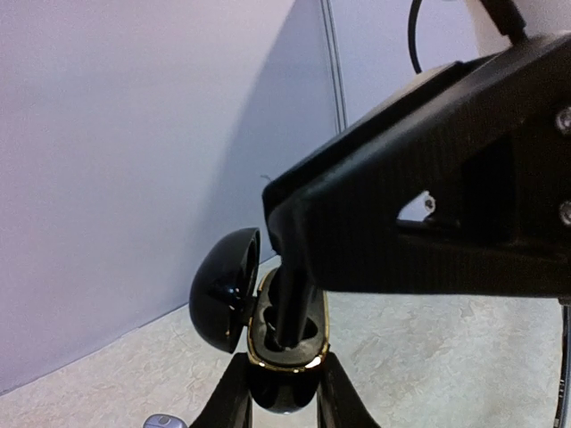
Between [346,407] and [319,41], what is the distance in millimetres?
1024

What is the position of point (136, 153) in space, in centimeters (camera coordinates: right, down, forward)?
(-28.8, -11.1, 54.6)

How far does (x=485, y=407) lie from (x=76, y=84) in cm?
82.4

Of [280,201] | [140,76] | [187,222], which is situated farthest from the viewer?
[187,222]

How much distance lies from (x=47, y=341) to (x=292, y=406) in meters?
0.623

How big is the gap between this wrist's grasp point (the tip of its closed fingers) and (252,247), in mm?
42

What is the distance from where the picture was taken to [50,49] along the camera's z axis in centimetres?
38.3

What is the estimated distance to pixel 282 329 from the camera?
6.9cm

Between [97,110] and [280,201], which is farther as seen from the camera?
[97,110]

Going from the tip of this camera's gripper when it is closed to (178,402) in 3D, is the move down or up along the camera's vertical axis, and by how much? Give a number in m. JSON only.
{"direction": "down", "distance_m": 0.236}

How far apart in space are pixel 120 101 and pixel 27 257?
13.52 inches

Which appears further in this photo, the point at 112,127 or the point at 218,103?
the point at 218,103

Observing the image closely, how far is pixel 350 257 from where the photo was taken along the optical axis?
0.145 ft

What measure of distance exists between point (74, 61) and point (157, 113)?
20.5 centimetres

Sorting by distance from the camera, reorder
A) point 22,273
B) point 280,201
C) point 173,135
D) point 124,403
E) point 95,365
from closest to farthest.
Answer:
1. point 280,201
2. point 124,403
3. point 22,273
4. point 95,365
5. point 173,135

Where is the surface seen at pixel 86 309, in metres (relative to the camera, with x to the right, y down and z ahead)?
(-0.389, 0.198, 0.495)

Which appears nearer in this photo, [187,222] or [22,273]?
[22,273]

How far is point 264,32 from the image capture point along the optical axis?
72.2 centimetres

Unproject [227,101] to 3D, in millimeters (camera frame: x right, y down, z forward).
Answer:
(-132, -257, 678)

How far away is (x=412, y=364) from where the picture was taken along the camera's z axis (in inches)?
15.31

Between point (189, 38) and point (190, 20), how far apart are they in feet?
0.158

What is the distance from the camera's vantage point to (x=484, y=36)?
57.3cm

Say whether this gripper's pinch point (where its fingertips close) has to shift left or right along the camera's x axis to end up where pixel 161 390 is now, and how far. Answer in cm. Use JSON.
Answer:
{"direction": "left", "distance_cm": 19.4}

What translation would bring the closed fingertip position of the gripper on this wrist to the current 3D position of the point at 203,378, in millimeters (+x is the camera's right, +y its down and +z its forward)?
(-126, 215, 329)

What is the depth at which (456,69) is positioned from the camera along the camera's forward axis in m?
0.075

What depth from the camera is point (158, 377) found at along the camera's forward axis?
16.73 inches

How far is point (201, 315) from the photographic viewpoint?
0.240ft
